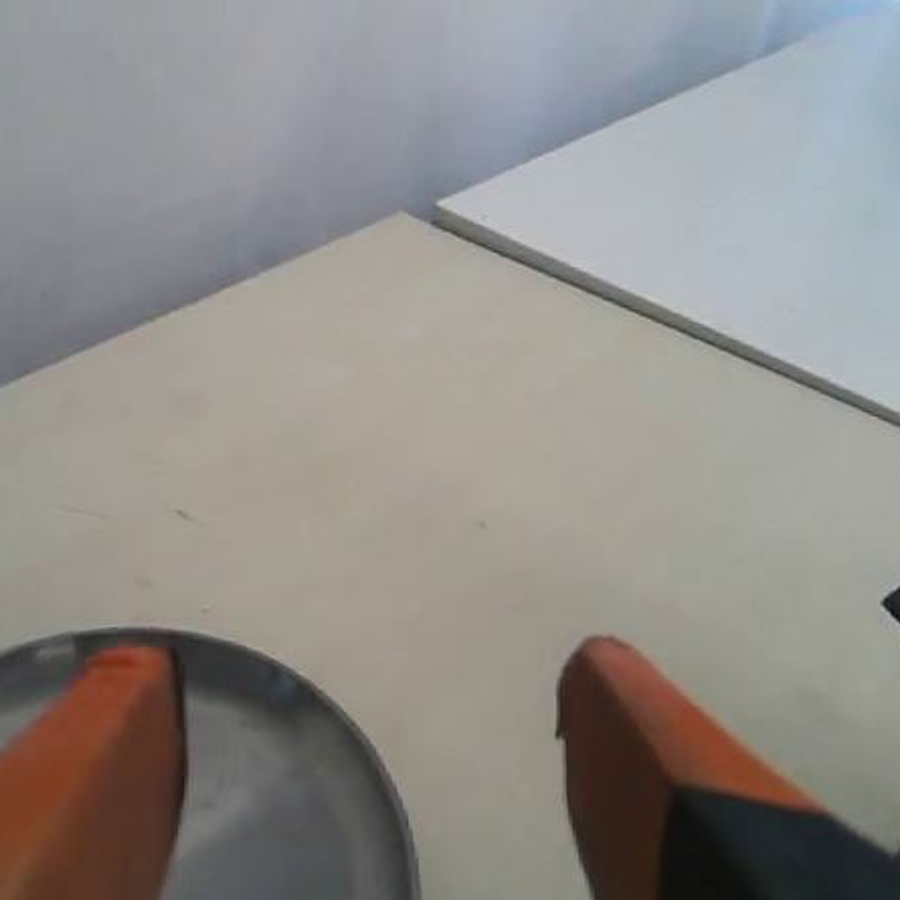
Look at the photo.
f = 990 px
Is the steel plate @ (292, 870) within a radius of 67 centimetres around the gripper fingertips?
Yes.
